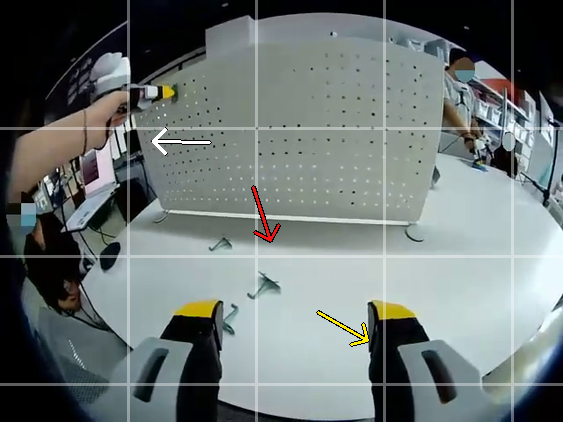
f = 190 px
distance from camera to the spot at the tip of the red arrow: 36.8 cm
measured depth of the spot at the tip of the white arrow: 35.5 cm
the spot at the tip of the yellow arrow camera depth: 18.8 cm
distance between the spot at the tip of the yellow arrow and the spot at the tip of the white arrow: 60.4 cm
